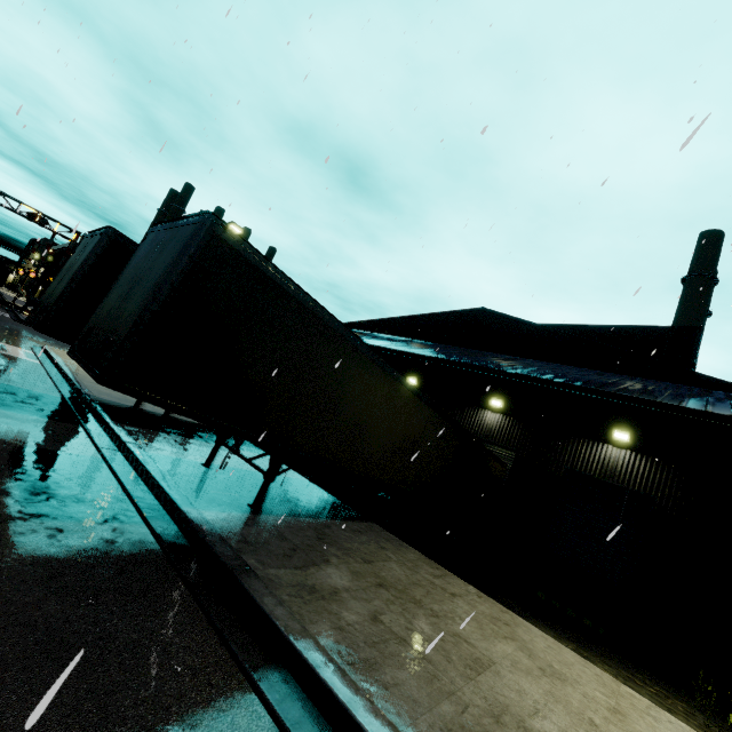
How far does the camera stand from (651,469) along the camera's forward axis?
13297 mm

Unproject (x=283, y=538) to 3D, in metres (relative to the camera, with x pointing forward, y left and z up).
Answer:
(6.29, 1.42, -2.96)

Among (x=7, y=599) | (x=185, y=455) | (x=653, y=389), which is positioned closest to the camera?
(x=7, y=599)

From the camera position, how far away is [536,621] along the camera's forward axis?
939 cm

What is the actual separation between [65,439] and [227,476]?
3.28m

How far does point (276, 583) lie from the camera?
15.5 feet

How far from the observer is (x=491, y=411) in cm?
1761

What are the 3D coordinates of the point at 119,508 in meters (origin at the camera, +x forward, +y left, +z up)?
(5.63, 3.79, -2.19)

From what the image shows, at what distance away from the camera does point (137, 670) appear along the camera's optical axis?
306cm

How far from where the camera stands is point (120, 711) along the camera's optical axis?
106 inches

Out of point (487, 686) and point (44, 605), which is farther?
point (487, 686)

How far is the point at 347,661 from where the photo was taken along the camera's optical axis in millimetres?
3795

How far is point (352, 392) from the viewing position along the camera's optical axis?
823cm

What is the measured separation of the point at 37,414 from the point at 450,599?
9698mm

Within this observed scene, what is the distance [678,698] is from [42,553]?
12863 millimetres

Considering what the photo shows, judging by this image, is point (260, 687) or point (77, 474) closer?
point (260, 687)

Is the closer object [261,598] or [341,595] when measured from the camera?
[261,598]

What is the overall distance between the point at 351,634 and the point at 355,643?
155 mm

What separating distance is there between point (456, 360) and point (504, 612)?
25.3 feet

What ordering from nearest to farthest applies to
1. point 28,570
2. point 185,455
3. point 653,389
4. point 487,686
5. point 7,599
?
point 7,599
point 28,570
point 487,686
point 185,455
point 653,389

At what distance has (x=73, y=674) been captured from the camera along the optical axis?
9.25 ft

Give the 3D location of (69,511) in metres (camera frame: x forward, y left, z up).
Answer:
(4.99, 4.05, -1.99)

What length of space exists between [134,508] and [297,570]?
282cm
